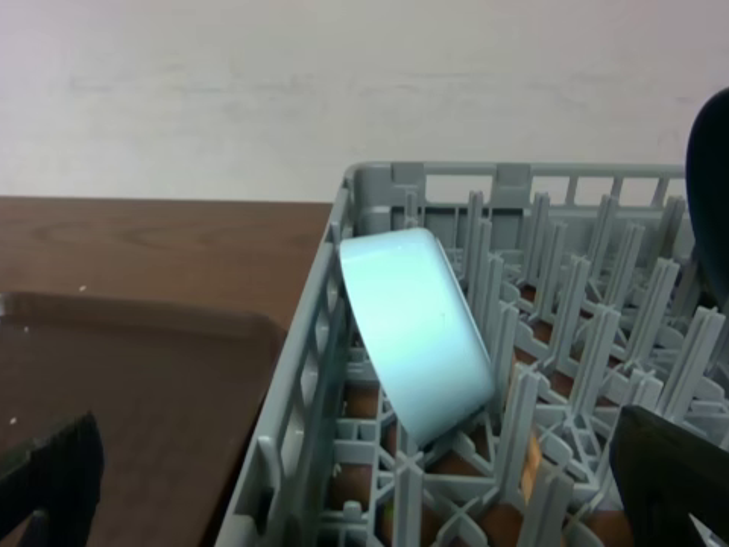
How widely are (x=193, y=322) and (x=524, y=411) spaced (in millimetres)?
274

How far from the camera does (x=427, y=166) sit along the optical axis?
44.8cm

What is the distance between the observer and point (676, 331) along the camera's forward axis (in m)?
0.352

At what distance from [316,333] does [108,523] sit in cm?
14.7

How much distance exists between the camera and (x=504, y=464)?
0.835 feet

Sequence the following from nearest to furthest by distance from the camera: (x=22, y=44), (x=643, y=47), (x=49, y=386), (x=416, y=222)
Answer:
(x=49, y=386) → (x=416, y=222) → (x=643, y=47) → (x=22, y=44)

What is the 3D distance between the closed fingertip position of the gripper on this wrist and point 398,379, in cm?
12.3

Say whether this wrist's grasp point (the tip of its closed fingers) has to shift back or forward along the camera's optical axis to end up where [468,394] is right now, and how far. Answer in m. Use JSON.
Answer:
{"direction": "forward", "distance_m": 0.134}

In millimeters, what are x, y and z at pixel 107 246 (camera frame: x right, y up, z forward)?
(-282, 29, 535)

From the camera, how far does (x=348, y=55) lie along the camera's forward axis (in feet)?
1.773

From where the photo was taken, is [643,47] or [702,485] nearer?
[702,485]

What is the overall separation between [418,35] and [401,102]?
71 millimetres

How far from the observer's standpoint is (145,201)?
0.645 meters

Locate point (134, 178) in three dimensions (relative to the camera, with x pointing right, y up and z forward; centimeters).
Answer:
(-30.1, 12.4, 64.0)

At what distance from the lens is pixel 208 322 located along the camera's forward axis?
401 millimetres

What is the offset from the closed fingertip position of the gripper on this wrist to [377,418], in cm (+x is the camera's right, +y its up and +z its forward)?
(0.9, -5.3, 20.3)

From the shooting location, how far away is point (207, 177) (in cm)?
63.0

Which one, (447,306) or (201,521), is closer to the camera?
(447,306)

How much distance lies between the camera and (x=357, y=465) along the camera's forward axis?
28.3cm

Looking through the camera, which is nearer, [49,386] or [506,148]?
[49,386]

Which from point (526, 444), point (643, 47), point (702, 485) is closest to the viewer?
point (702, 485)

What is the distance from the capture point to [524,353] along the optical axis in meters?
0.364

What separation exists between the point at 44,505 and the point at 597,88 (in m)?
0.597

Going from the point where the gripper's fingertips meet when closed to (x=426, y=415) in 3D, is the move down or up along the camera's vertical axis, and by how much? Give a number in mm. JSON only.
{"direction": "down", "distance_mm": 31}

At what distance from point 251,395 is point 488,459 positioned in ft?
0.518

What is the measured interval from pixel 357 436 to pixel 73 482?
217mm

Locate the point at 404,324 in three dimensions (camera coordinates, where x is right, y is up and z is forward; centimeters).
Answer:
(1.8, -2.3, 22.1)
